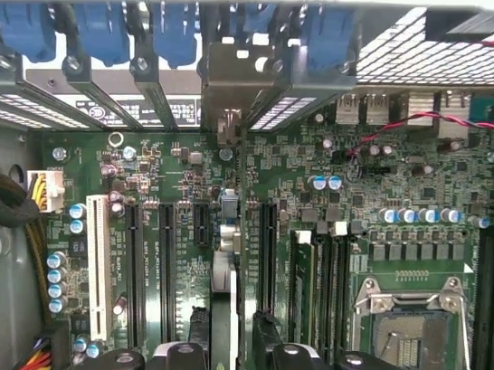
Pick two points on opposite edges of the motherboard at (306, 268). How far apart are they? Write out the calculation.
Real span ≈ 27.0 cm
Endpoints: (51, 279), (477, 261)
Span in the image = √((477 - 51)² + (279 - 261)²) = 426 px
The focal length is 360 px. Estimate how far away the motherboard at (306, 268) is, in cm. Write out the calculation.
Depth = focal length · real span / span in the image = 360 · 27.0 / 426 = 22.8 cm
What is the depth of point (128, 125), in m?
0.198
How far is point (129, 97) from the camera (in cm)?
13.1
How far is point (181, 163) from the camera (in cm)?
21.7
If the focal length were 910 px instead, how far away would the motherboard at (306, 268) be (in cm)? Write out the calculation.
Depth = focal length · real span / span in the image = 910 · 27.0 / 426 = 57.7 cm
